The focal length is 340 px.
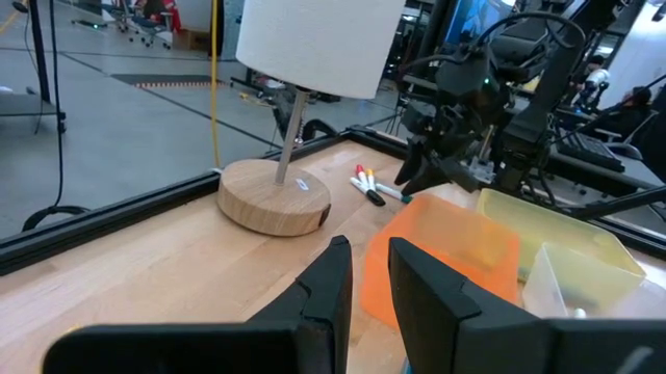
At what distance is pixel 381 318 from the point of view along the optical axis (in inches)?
12.38

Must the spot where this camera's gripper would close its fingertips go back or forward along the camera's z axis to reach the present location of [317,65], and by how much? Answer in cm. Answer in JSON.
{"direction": "forward", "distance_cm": 19.4}

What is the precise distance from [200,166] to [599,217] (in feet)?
6.887

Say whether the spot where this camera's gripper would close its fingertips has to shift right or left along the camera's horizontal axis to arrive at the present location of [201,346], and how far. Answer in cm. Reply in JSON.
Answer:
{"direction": "left", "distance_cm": 2.4}

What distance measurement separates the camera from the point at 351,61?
313 millimetres

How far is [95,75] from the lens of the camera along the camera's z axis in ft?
11.055

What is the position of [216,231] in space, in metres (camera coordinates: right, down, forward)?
(-0.133, 0.046, 0.376)

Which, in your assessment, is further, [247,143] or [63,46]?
[63,46]

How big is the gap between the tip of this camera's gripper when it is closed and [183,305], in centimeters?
22.9

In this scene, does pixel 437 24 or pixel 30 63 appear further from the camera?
pixel 30 63

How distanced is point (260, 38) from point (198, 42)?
18.252 ft

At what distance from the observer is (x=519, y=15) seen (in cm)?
46.1

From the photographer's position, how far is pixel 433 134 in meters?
0.474

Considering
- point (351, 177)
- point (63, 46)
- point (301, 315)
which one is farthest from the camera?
point (63, 46)

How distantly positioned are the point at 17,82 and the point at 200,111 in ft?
4.255

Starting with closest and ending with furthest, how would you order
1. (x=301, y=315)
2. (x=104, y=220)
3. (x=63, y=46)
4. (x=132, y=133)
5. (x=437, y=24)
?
(x=301, y=315)
(x=104, y=220)
(x=437, y=24)
(x=132, y=133)
(x=63, y=46)

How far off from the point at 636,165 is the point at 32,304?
1.421 metres

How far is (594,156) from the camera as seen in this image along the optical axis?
97.0cm

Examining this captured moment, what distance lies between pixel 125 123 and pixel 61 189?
3.661ft

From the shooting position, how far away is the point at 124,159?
80.39 inches

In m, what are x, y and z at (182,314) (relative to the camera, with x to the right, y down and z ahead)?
(-0.123, 0.100, 0.269)

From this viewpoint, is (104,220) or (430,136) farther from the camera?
(430,136)

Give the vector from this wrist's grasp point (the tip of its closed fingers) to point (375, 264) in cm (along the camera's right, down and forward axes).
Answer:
(2.4, 4.6, 18.5)

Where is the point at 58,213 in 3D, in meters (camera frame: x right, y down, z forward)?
(-1.061, 0.088, 1.276)

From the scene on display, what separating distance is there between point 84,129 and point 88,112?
13.87 inches

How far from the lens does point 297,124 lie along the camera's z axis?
39.7cm

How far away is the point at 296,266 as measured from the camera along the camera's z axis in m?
0.357
